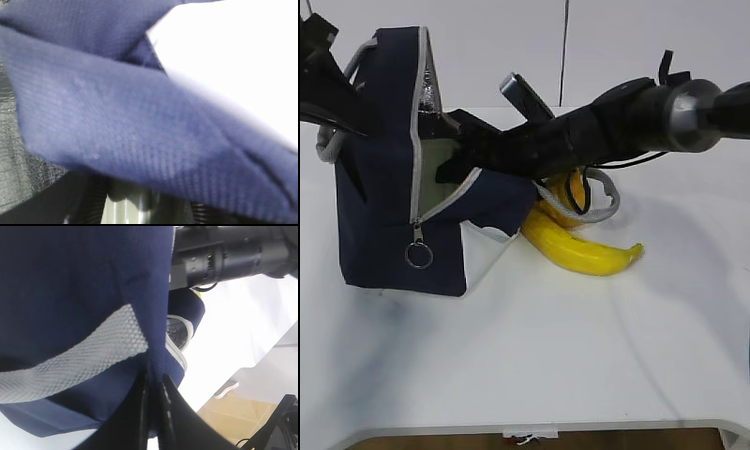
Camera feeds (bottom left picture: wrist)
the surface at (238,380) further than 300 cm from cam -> no
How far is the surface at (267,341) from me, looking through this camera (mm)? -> 547 mm
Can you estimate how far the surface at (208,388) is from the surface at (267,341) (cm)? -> 22.4 cm
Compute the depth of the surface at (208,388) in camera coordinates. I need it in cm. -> 42.7 cm
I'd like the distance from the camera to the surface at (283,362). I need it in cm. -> 106.9 cm
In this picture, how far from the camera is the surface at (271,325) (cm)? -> 56.1 cm
